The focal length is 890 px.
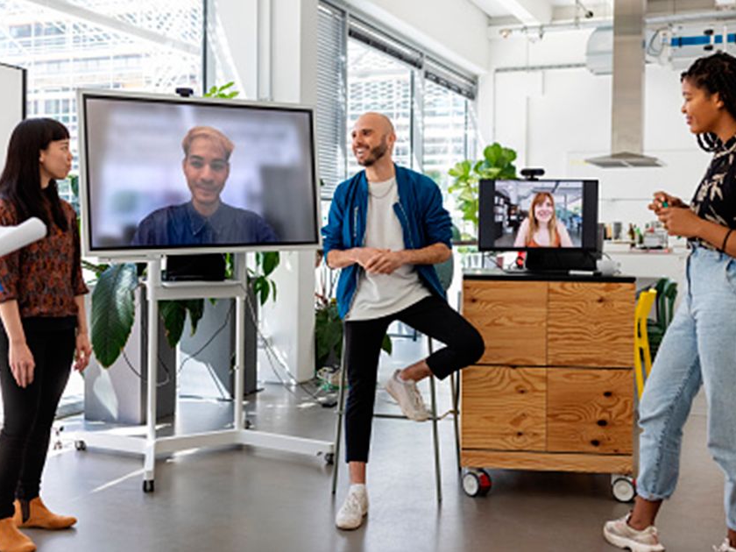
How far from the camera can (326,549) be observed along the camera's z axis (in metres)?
2.90

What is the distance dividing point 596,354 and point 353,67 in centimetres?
546

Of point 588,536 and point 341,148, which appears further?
point 341,148

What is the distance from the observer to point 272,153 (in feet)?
13.2

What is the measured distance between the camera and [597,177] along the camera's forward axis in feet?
37.2

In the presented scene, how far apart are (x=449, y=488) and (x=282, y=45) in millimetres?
3646

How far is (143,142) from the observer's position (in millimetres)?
3691

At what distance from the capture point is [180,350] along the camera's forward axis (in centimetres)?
576

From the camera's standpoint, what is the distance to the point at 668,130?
11190mm

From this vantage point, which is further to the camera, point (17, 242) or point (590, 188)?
point (590, 188)

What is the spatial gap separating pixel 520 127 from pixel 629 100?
5114mm

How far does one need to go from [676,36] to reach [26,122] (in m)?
8.24

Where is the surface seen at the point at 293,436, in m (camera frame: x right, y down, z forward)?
(-0.36, 0.78, 4.35)

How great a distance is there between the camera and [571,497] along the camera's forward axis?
3.52 metres

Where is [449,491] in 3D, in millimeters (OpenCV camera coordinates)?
(325, 866, 3579)

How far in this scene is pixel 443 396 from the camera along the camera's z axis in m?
5.77

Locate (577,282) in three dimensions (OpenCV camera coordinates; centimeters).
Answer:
(83, 3, 352)

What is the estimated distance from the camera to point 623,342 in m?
3.49

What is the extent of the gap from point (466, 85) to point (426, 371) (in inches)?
347

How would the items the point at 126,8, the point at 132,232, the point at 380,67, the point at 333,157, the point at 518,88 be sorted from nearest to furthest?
the point at 132,232 < the point at 126,8 < the point at 333,157 < the point at 380,67 < the point at 518,88

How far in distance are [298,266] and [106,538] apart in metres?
3.32

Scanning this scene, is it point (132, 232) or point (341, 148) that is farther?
point (341, 148)

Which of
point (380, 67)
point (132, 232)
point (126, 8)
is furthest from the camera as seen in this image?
point (380, 67)
